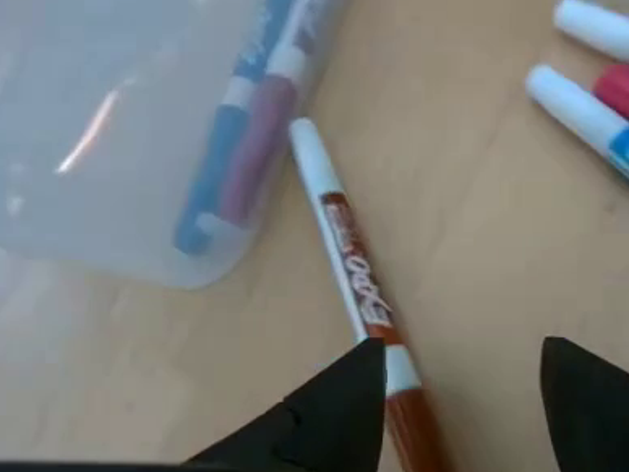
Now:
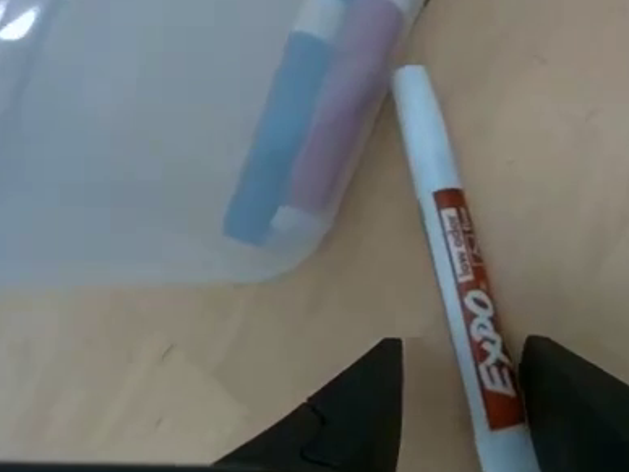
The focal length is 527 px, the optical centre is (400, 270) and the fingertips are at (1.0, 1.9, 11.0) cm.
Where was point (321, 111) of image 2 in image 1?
[240, 156]
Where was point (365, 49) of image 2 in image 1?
[270, 113]
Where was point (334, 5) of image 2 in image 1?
[249, 86]
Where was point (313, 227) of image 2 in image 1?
[239, 239]
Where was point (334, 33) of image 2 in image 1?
[248, 103]
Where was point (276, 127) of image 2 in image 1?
[207, 170]
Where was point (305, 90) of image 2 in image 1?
[227, 142]
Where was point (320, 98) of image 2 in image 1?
[239, 148]
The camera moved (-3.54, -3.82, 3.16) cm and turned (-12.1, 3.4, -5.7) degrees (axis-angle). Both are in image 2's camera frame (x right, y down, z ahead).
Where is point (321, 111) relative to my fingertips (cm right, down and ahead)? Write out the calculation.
Same point in image 1: (240, 156)
Lens distortion: small
Without the rotation = (240, 156) rotated by (12.1, -3.4, 5.7) degrees = (211, 9)
Disparity in x = 211 − 321 = -110 px
Pixels from centre = 211 − 400 = -189 px
Depth = (focal length × move right − pixels from centre × move ahead) ÷ disparity = (527 × (-3.54) − (-189) × 3.16) ÷ (-110) = (-1865.58 − (-597.24)) ÷ (-110) = -1268.34 ÷ (-110) = 11.5 cm
Right of the camera = (x − centre x) × depth ÷ focal length = (321 − 400) × 11.5 ÷ 527 = -1.7 cm
Down from the camera = (y − centre y) × depth ÷ focal length = (111 − 270) × 11.5 ÷ 527 = -3.5 cm
From the fingertips = (right, down, depth) − fingertips = (-1.7, -3.5, 11.5) − (1.0, 1.9, 11.0) = (-2.7, -5.4, 0.5) cm
Between the fingers? no
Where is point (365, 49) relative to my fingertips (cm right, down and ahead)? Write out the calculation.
Same point in image 1: (270, 113)
Lens distortion: small
Without the rotation = (270, 113) rotated by (12.1, -3.4, 5.7) degrees = (246, -38)
Disparity in x = 246 − 365 = -119 px
Pixels from centre = 246 − 400 = -154 px
Depth = (focal length × move right − pixels from centre × move ahead) ÷ disparity = (527 × (-3.54) − (-154) × 3.16) ÷ (-119) = (-1865.58 − (-486.64)) ÷ (-119) = -1378.94 ÷ (-119) = 11.6 cm
Right of the camera = (x − centre x) × depth ÷ focal length = (365 − 400) × 11.6 ÷ 527 = -0.8 cm
Down from the camera = (y − centre y) × depth ÷ focal length = (49 − 270) × 11.6 ÷ 527 = -4.9 cm
From the fingertips = (right, down, depth) − fingertips = (-0.8, -4.9, 11.6) − (1.0, 1.9, 11.0) = (-1.8, -6.8, 0.6) cm
Between the fingers? no
